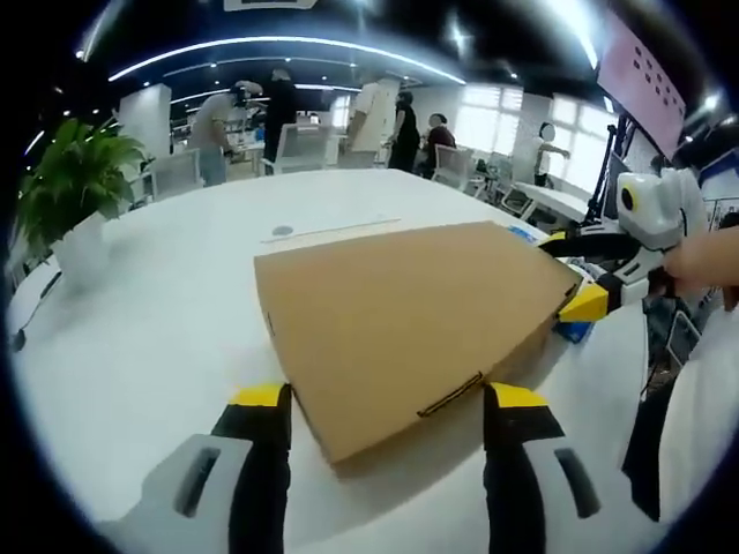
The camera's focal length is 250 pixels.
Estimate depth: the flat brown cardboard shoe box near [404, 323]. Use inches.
About 5 inches.

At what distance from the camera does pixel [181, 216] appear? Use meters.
It's 0.46 meters away.

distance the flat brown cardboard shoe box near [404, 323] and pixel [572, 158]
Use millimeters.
I get 4962 millimeters.

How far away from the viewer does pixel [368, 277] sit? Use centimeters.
Estimated at 16 centimeters.

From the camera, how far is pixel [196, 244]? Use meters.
About 0.35 meters.

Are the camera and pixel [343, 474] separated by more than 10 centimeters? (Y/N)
Y

